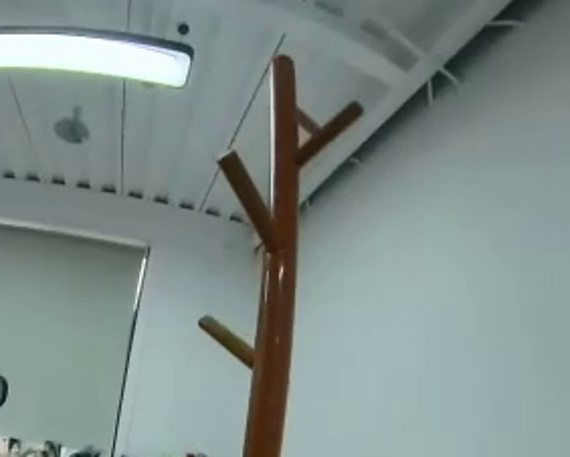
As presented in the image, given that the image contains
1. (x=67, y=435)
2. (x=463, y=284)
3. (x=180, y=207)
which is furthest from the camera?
(x=180, y=207)

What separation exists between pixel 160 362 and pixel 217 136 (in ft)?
5.864

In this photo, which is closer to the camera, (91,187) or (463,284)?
(463,284)

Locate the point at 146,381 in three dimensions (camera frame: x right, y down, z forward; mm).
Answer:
(-1082, 1184, 2044)

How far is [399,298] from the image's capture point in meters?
1.411

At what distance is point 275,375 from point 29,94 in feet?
7.498

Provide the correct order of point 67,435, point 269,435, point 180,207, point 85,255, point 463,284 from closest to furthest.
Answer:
point 269,435 → point 463,284 → point 67,435 → point 85,255 → point 180,207

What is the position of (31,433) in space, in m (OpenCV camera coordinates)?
(-1.959, 1.501, 1.463)

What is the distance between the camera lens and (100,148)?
6.828 ft

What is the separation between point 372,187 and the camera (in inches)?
74.02

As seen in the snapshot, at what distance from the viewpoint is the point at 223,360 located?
7.928 ft

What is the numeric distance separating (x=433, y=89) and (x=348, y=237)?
0.916m

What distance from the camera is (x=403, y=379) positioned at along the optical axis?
119.9cm

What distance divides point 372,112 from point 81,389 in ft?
9.094

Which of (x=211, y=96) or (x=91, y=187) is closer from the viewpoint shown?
(x=211, y=96)

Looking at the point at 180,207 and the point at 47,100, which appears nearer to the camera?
the point at 47,100

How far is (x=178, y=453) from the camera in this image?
1.862 meters

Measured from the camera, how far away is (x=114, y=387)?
197.8 centimetres

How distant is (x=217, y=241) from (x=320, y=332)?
4.795ft

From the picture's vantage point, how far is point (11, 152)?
192.3cm

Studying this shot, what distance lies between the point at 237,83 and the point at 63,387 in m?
2.519

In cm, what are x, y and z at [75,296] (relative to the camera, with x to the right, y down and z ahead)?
(-176.2, 48.2, 217.2)

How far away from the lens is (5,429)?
1365 millimetres
